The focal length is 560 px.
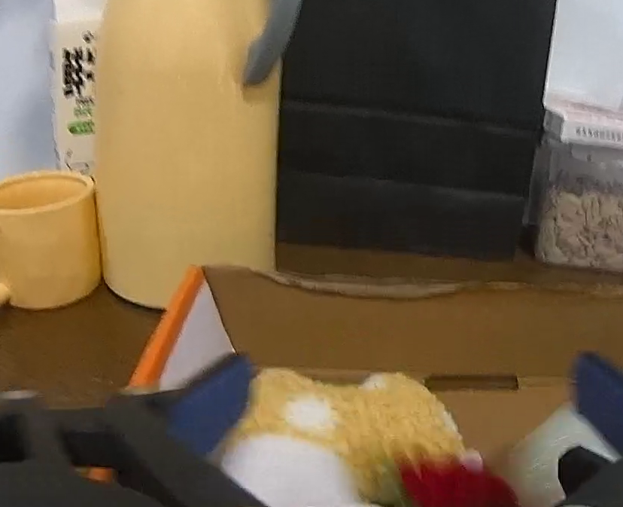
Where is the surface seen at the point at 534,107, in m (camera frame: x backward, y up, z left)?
(-0.451, 0.128, -0.192)

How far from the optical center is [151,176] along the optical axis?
36.3cm

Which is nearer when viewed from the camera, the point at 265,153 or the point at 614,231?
the point at 265,153

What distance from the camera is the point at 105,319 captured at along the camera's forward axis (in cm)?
38.2

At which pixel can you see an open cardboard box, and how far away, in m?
(463, 320), 0.313 m

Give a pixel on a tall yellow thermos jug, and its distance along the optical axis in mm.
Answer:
[184,87], 341 mm

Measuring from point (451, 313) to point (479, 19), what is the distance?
269 mm

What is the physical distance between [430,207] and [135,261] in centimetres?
26.2

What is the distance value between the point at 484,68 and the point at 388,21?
92mm

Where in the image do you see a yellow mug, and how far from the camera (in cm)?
[35,240], 36.6 cm

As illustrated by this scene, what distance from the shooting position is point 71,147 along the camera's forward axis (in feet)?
1.468

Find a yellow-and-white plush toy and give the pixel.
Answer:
[335,433]

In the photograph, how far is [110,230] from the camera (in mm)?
391

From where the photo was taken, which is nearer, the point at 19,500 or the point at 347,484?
the point at 19,500

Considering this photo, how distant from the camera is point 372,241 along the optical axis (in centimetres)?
51.8

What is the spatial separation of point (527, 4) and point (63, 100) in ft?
1.312

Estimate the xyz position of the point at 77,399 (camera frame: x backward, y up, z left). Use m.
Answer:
(-0.301, -0.085, 0.139)

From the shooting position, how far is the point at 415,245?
1.687 ft

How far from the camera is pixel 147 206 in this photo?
37.2 cm

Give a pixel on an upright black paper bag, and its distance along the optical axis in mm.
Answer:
[418,71], 461 mm

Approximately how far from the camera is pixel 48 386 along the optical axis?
0.310 meters

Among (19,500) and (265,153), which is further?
(265,153)
